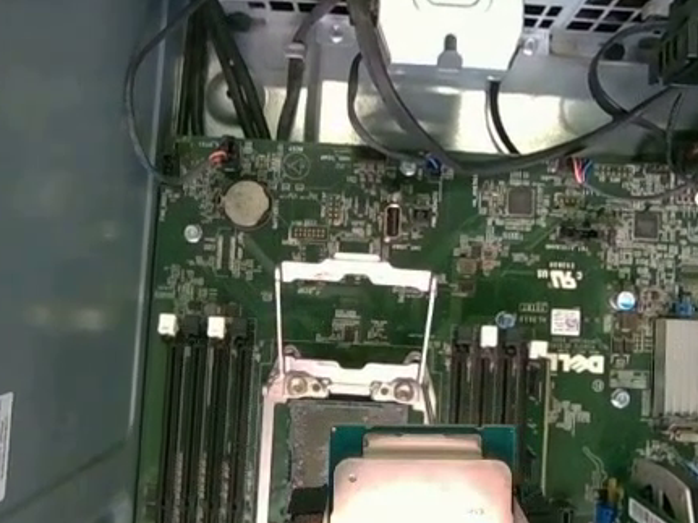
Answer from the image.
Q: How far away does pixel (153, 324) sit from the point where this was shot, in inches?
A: 11.3 inches from the camera.
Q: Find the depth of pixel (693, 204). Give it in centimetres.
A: I'd estimate 28.4 centimetres.
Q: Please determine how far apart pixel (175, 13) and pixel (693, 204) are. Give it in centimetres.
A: They're about 25.0 centimetres apart.
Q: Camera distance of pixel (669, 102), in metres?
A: Roughly 0.285 metres from the viewpoint.
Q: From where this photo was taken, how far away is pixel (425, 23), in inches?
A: 8.3 inches.
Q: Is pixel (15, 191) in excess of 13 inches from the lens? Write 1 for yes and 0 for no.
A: 0
